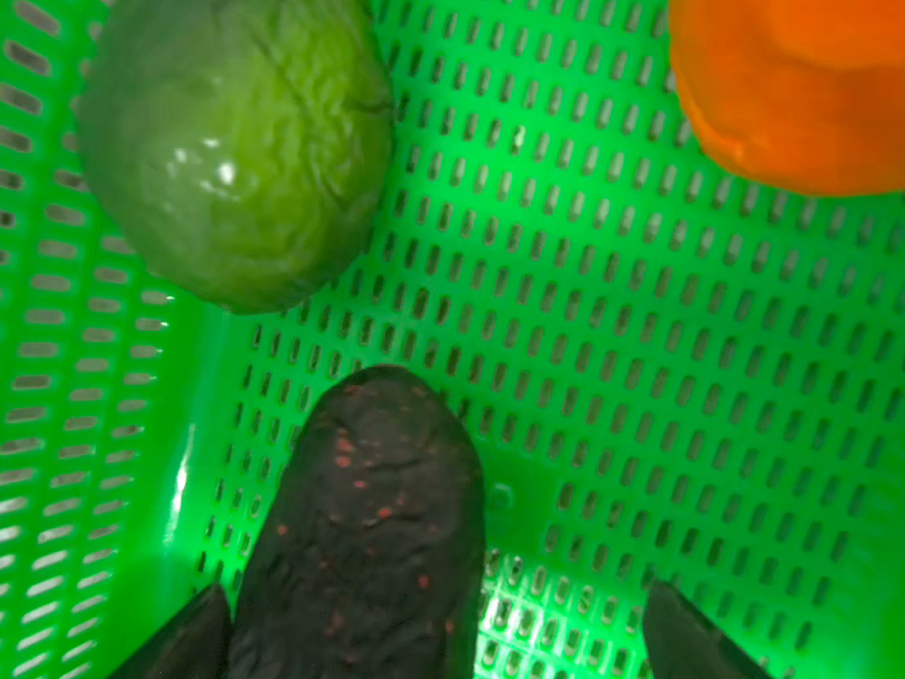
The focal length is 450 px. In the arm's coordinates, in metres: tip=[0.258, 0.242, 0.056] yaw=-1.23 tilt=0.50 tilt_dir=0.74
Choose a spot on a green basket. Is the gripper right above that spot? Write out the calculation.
Green basket: pixel (773, 393)
Where the gripper would land: (432, 607)
Gap right in the picture ≈ 0.079 m
Gap up in the picture ≈ 0.039 m
Picture right, in the arm's axes = (cos(yaw), sin(yaw)) = (cos(-1.23), sin(-1.23)) = (0.334, -0.942)
Picture up, in the arm's axes = (-sin(yaw), cos(yaw)) = (0.942, 0.334)
Move = gap right * picture right + gap up * picture up = 0.079 * (0.334, -0.942) + 0.039 * (0.942, 0.334) = (0.063, -0.061) m
New position = tip + move = (0.258, 0.242) + (0.063, -0.061) = (0.321, 0.181) m
Length of the move = sqrt(0.063^2 + (-0.061)^2) = 0.088 m
Lined up (within 0.02 m)? 0.088 >= 0.02, so no
